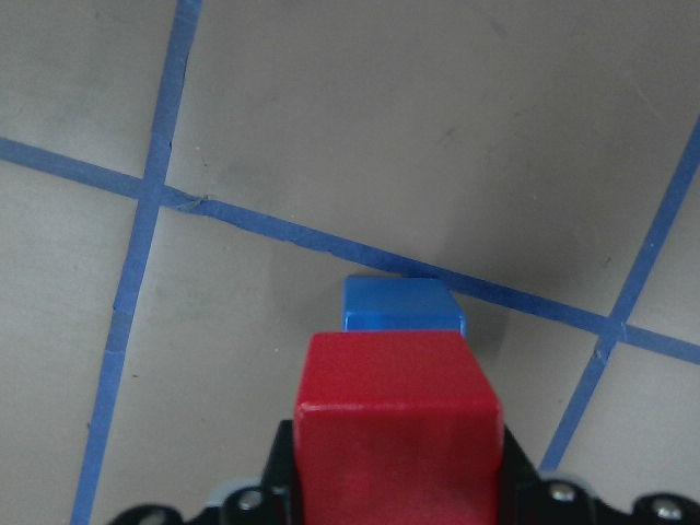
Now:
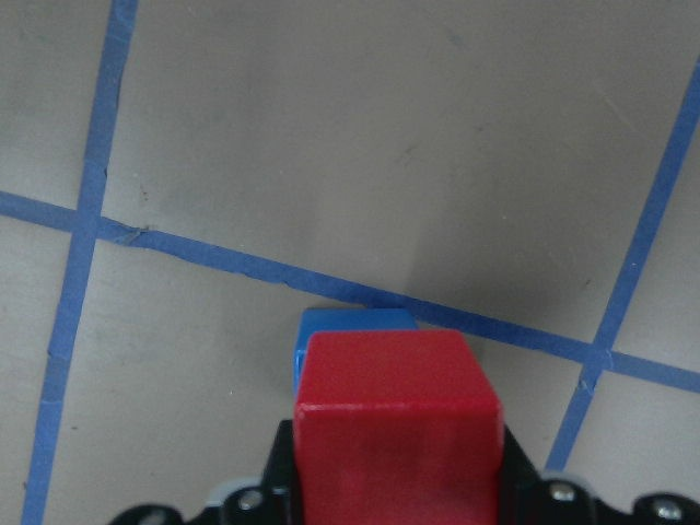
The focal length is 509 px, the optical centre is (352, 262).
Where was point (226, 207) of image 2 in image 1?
[279, 180]
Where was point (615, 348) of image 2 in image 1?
[629, 321]
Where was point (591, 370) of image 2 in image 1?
[606, 341]
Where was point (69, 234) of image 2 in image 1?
[135, 201]
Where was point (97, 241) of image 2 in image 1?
[161, 207]
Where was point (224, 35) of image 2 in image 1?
[284, 20]
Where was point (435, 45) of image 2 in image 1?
[479, 34]
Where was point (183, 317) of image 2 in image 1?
[236, 280]
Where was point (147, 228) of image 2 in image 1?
[206, 197]
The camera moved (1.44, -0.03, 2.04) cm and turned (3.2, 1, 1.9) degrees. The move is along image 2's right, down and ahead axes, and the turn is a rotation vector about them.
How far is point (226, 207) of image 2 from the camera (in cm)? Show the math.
In image 1: (279, 180)
Lens distortion: small
Corrected for the turn = (279, 180) rotated by (-3.2, -1, -1.9) degrees = (268, 211)
Shift in x = 268 - 226 = 42 px
Pixels from centre = 268 - 352 = -84 px
Depth = (focal length * move right - pixels from centre * move ahead) / shift = (509 * 1.44 - (-84) * 2.04) / 42 = (732.96 - (-171.36)) / 42 = 904.32 / 42 = 21.5 cm
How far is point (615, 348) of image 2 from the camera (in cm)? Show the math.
In image 1: (629, 321)
Lens distortion: small
Corrected for the turn = (629, 321) rotated by (-3.2, -1, -1.9) degrees = (622, 340)
Shift in y = 340 - 348 = -8 px, too small to triangulate
Depth: about 23.7 cm
